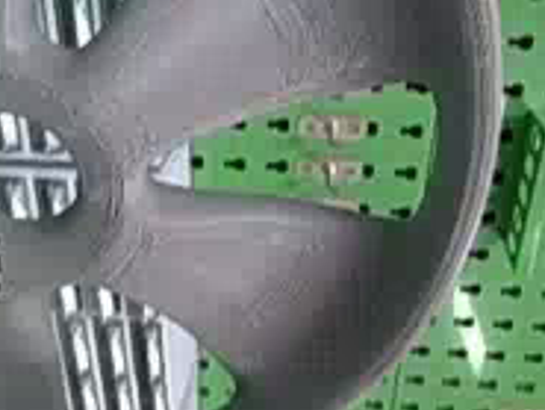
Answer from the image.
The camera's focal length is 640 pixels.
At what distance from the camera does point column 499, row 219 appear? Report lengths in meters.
Estimated at 0.756 meters.
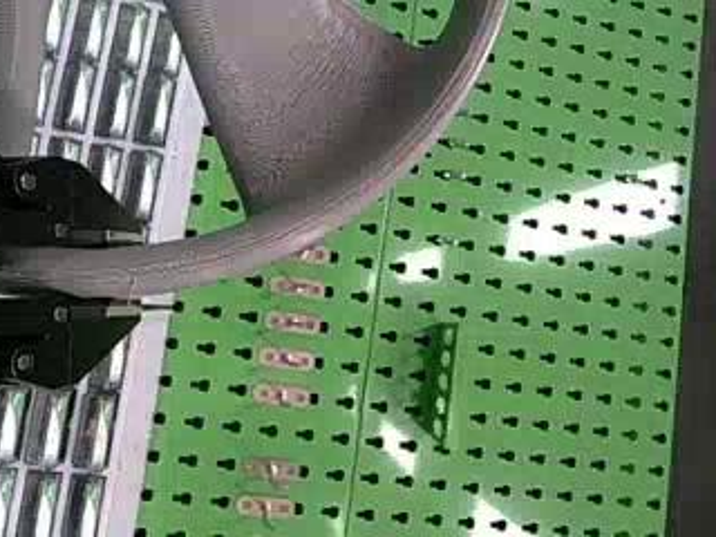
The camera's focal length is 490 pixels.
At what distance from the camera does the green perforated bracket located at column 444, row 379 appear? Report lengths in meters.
Estimated at 0.650 meters.
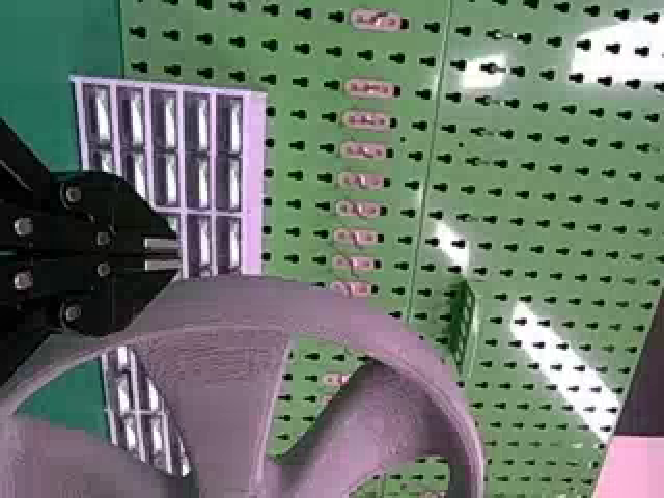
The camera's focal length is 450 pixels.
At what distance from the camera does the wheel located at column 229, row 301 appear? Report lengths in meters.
Estimated at 0.208 meters.
